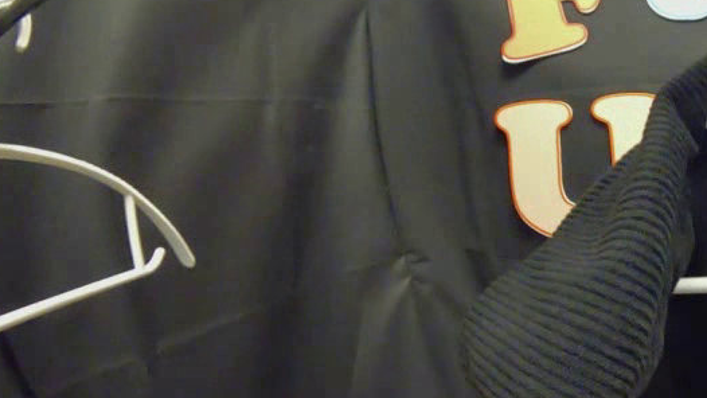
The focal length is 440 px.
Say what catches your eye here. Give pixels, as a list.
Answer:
- black sweater [581, 313]

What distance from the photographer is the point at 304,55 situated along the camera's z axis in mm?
926

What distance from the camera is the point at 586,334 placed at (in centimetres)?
8.7

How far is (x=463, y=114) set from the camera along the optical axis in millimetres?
911

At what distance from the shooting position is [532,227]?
79.0 centimetres

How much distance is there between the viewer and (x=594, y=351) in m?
0.083

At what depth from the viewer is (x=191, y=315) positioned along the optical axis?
0.632m

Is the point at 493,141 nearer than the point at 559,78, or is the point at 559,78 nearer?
the point at 559,78

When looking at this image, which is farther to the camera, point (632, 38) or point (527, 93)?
point (527, 93)

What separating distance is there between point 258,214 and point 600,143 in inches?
25.33

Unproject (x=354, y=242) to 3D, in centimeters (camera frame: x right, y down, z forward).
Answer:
(-0.1, 10.6, 94.5)

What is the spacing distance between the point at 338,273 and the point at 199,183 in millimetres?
362

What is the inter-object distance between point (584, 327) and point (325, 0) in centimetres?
110.7

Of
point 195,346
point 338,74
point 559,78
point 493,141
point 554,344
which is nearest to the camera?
point 554,344

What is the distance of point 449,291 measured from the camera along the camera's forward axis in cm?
95.9

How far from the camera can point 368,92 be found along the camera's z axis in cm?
108.2

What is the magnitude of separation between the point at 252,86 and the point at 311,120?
16.9cm

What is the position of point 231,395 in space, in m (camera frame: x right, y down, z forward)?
(-0.239, 0.350, 0.640)
